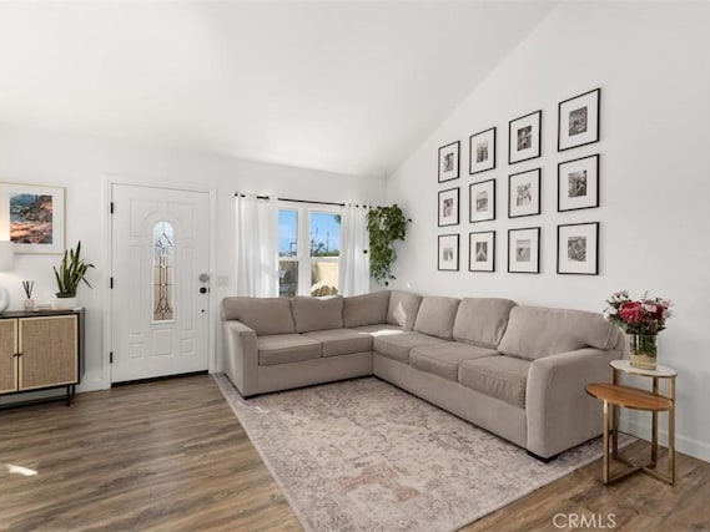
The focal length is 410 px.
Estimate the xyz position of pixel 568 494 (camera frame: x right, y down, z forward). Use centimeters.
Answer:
(121, 130, 236)

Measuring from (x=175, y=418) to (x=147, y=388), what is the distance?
37.2 inches

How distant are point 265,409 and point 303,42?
3092 mm

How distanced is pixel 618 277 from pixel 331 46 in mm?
2961

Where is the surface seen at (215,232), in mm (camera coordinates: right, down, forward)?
(-1559, -376, 4536)

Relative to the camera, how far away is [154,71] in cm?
330

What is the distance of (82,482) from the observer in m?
2.39

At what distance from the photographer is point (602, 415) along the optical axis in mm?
2979

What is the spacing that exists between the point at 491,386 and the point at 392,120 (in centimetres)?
300

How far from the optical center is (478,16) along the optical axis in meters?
3.48

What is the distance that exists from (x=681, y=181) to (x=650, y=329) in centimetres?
110

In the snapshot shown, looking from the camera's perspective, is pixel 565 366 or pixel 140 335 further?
pixel 140 335

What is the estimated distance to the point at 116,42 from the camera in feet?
9.86

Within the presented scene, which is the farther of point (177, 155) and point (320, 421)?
point (177, 155)

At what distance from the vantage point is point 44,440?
2902 millimetres

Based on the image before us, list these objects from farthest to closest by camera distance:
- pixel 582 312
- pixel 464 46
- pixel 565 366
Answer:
pixel 464 46, pixel 582 312, pixel 565 366

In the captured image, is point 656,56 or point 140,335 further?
point 140,335

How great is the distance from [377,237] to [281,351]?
7.04 ft

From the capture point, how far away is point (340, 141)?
472 cm

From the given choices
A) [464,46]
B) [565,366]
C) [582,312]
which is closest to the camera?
[565,366]

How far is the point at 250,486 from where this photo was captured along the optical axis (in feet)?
7.82

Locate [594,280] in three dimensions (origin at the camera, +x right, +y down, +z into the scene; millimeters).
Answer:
(1936, 121, 3346)

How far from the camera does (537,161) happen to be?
3.75 meters
